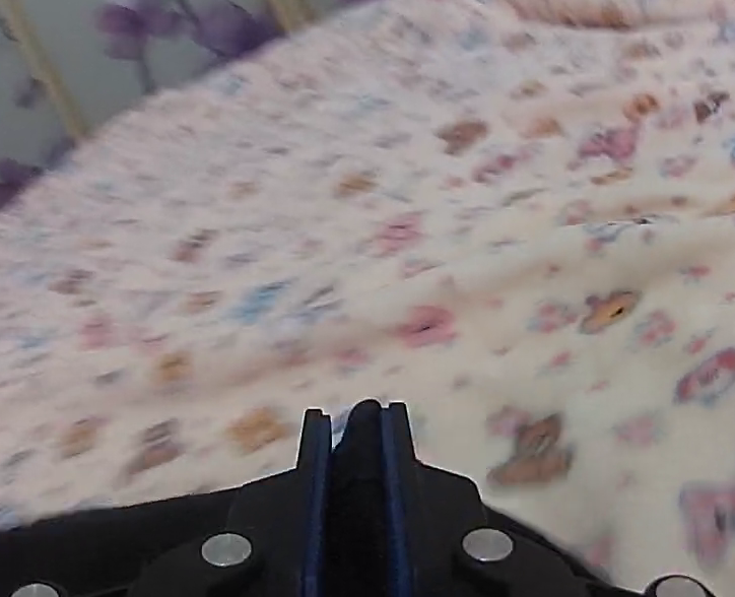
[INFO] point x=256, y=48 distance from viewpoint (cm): 191.8
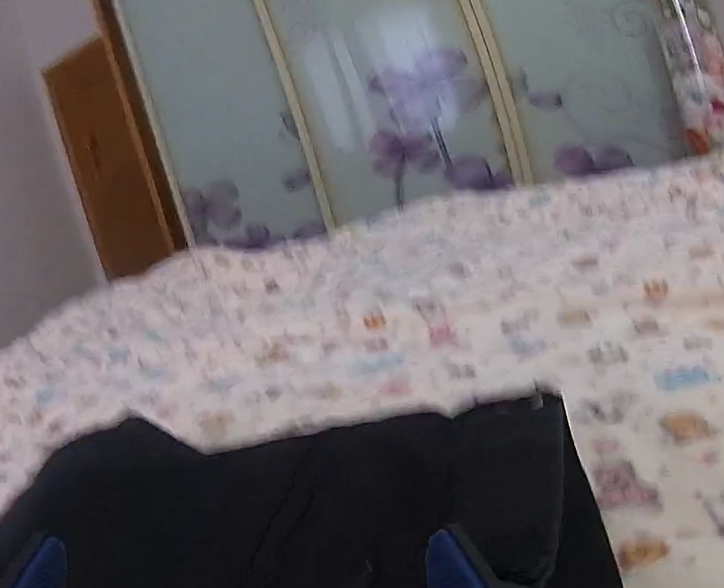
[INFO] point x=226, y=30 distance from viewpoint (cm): 223.2
